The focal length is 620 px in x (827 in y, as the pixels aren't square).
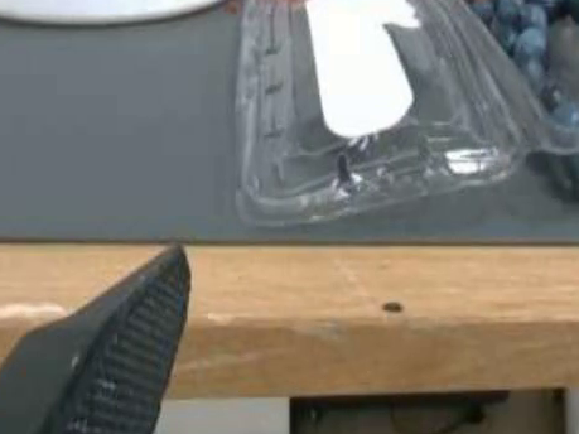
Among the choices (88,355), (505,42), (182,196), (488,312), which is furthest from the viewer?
(505,42)

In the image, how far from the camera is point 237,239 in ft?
0.68

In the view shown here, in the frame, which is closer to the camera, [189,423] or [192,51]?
[192,51]

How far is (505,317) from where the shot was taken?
180 mm

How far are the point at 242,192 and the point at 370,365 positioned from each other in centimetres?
6.8

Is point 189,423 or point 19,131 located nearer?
point 19,131

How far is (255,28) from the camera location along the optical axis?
311 millimetres

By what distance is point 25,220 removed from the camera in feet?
0.70

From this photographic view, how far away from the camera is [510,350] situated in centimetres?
18.3

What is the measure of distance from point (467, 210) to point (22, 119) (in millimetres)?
180

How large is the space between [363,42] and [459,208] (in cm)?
7.9

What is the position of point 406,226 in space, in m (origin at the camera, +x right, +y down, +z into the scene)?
(0.042, 0.002, 0.213)

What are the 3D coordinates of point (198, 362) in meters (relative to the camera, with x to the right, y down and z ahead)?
(-0.025, 0.031, 0.185)

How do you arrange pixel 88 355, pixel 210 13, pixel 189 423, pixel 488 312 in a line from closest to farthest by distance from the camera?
pixel 88 355, pixel 488 312, pixel 210 13, pixel 189 423

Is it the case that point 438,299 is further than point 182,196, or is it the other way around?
point 182,196

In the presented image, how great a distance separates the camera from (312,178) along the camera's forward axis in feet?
0.72

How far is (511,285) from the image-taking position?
0.19 meters

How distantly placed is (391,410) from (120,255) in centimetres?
108.8

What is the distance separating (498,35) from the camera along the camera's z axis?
31.1 cm

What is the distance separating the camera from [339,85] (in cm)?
24.6

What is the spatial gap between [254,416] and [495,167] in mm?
933

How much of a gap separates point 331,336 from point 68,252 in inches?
3.30

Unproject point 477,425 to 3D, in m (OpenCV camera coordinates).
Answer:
(0.376, 0.313, 1.189)
